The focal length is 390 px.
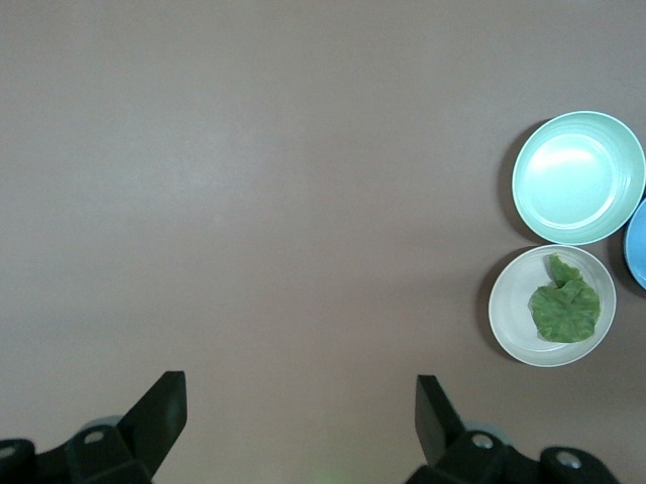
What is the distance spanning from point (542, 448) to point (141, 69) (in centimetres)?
89.9

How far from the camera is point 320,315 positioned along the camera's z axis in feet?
2.092

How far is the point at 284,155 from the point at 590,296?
52.3 centimetres

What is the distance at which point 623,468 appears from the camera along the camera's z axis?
669 millimetres

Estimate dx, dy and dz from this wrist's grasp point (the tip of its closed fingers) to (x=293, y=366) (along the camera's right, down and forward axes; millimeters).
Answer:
(-45, 138, 487)

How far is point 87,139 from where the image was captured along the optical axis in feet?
1.973

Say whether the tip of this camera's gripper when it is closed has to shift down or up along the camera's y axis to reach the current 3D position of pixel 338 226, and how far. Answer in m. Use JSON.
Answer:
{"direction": "up", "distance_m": 0.094}

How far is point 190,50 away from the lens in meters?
0.581

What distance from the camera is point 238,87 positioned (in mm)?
588

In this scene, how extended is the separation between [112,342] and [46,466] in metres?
0.626

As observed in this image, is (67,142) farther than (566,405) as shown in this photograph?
No

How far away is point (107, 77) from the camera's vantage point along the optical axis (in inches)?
23.14

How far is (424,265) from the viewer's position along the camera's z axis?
24.59 inches

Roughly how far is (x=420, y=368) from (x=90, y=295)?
0.557 m

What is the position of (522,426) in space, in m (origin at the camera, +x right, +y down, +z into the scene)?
(0.334, 0.307, 0.661)

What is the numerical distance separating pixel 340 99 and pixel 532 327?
47.2cm

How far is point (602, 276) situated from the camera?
1.978 ft

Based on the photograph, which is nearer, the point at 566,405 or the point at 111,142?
the point at 111,142

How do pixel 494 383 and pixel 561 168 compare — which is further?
pixel 494 383

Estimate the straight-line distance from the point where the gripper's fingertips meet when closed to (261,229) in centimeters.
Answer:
47.2

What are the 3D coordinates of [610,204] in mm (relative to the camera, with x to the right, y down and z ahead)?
(436, -65, 596)

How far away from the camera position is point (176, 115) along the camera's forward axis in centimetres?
59.5

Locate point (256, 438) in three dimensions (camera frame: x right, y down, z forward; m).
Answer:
(-0.119, 0.331, 0.670)

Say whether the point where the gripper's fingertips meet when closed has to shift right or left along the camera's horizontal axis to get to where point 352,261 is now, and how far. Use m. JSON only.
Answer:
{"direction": "right", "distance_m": 0.053}

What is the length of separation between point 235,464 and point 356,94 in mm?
650
